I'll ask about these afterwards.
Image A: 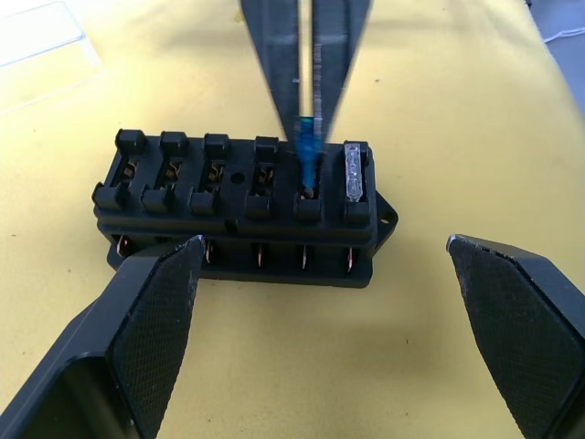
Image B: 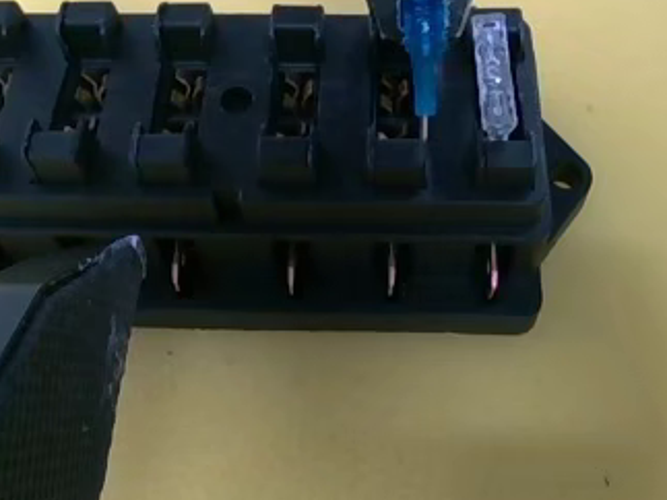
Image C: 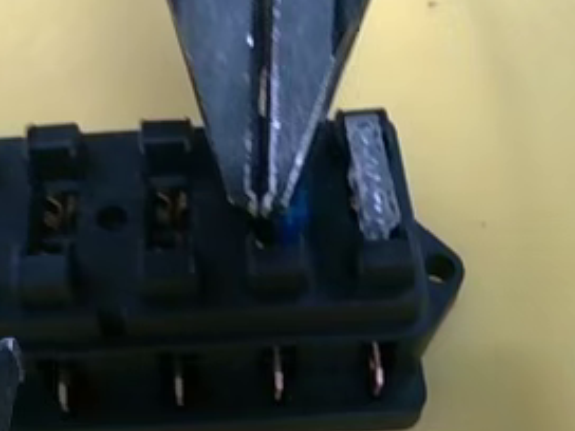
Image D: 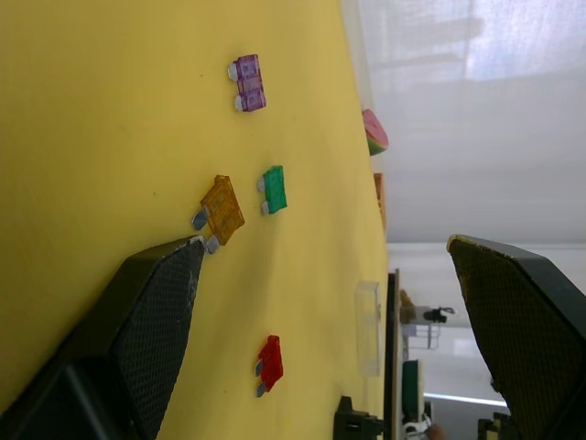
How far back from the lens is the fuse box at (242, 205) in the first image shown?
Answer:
10.7 centimeters
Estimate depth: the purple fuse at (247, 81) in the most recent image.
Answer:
12.6 centimeters
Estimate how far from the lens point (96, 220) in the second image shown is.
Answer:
11.3 centimeters
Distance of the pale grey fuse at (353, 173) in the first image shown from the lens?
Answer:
10.7 centimeters
